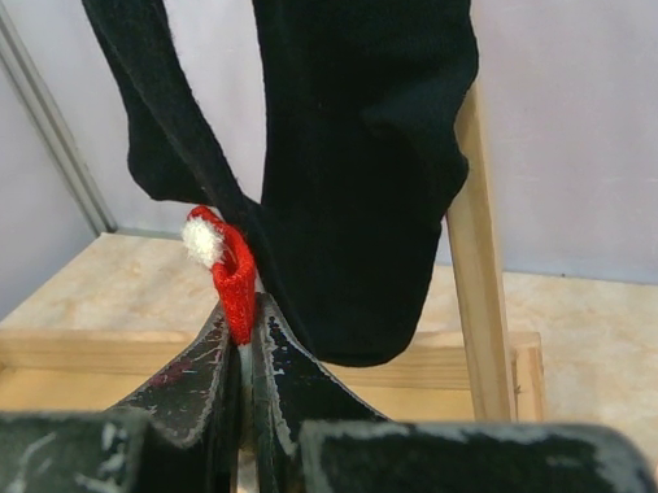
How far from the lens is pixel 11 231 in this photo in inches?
29.65

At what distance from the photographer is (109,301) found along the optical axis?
68.1 cm

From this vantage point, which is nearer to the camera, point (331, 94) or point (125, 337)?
point (331, 94)

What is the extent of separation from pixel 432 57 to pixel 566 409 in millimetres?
335

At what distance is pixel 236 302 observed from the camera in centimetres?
12.2

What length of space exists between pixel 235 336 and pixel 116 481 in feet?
0.26

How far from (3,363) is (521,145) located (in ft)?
1.91

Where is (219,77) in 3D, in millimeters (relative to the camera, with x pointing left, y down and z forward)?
(120, -185, 598)

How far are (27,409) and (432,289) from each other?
42.3 cm

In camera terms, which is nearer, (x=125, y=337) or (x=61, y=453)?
(x=61, y=453)

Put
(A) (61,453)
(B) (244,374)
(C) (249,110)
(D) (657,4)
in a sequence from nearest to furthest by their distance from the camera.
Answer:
(A) (61,453) < (B) (244,374) < (D) (657,4) < (C) (249,110)

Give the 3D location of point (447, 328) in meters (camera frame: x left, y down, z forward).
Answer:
(-0.102, 0.072, 0.514)

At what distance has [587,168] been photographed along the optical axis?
0.49m

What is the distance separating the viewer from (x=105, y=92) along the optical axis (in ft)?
2.30

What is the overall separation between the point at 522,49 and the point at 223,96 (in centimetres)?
30.9

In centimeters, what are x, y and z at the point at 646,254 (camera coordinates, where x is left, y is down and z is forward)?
(-27.1, 0.7, 51.5)

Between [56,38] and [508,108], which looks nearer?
[508,108]

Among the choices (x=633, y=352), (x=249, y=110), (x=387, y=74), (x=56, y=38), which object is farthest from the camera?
(x=56, y=38)

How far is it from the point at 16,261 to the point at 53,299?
0.11 m

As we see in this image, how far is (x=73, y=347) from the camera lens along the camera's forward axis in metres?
0.55

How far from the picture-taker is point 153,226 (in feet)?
2.68

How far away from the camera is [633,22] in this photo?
41.7cm

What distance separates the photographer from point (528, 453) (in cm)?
3.4
